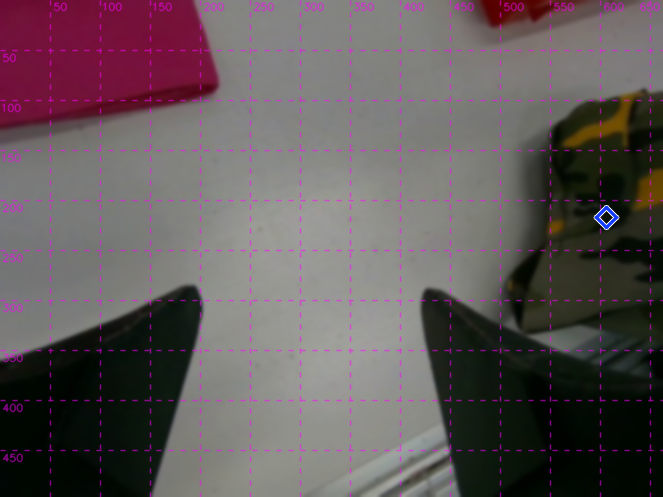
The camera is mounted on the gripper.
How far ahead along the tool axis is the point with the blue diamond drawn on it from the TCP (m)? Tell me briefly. 0.225 m more.
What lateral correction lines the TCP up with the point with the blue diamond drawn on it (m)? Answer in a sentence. 0.309 m to the right to line up with the point with the blue diamond drawn on it.
